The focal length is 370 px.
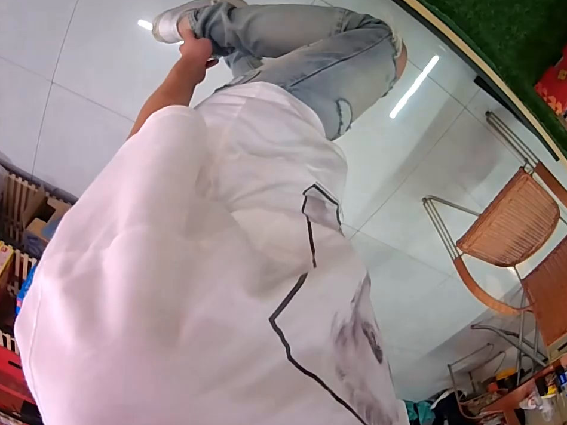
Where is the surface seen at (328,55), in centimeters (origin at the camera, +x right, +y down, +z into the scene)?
(7.5, -24.3, 53.1)

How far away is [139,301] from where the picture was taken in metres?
0.148

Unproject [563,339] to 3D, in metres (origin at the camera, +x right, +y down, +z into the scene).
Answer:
(1.152, 0.541, 1.101)

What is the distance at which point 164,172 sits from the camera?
22.8 cm

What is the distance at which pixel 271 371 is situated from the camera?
0.180 meters

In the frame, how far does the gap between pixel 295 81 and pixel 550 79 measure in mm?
668

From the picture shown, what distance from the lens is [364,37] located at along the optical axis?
57.3 cm

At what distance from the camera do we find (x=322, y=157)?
0.486m

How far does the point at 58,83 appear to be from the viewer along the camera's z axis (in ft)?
4.059

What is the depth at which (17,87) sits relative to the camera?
1.244 metres

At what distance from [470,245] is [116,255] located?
1453 mm

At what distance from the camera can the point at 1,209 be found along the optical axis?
5.144ft

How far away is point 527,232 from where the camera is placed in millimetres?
1320

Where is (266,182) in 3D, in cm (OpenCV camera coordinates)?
(-1.9, -3.3, 40.5)

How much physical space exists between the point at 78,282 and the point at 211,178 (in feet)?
0.816
